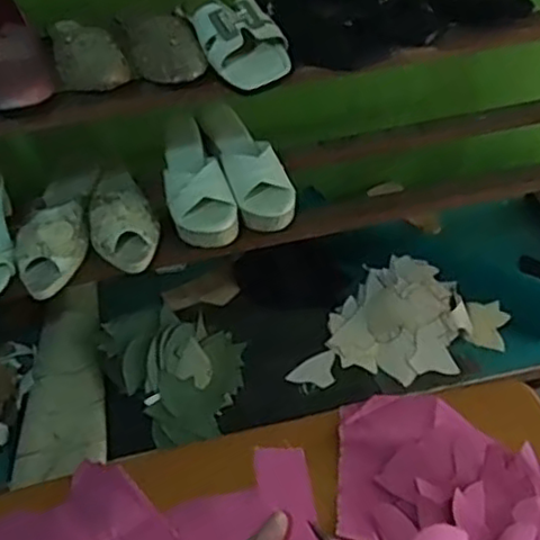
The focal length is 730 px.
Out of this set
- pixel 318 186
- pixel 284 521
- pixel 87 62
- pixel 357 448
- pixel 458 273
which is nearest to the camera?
pixel 284 521

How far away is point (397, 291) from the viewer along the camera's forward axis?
1.09 m

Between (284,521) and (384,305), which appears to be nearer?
(284,521)

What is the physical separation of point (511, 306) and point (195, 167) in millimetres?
527

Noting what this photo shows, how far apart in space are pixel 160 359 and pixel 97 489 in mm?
241

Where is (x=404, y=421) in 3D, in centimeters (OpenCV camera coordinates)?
(16.7, 18.8, 90.0)

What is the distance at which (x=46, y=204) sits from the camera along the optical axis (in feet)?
3.29

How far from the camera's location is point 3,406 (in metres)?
1.04

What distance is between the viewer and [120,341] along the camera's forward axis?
1044 mm

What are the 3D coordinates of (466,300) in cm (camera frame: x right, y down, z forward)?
(30.1, 4.8, 111.5)

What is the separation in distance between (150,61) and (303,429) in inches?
21.14

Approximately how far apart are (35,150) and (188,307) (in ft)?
1.21

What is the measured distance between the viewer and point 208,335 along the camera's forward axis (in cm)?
112.2

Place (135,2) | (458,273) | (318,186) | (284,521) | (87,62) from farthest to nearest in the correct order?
(318,186)
(458,273)
(135,2)
(87,62)
(284,521)

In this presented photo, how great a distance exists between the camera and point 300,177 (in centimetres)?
133.9

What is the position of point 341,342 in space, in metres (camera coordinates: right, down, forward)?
(0.109, 0.111, 1.111)

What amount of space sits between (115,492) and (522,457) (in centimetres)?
47.4

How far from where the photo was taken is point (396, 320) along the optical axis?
1.09 meters

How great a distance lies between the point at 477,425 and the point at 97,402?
1.686 feet

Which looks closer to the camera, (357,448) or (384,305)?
(357,448)

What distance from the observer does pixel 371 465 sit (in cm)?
85.8

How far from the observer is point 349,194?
1346mm

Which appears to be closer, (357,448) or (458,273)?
(357,448)
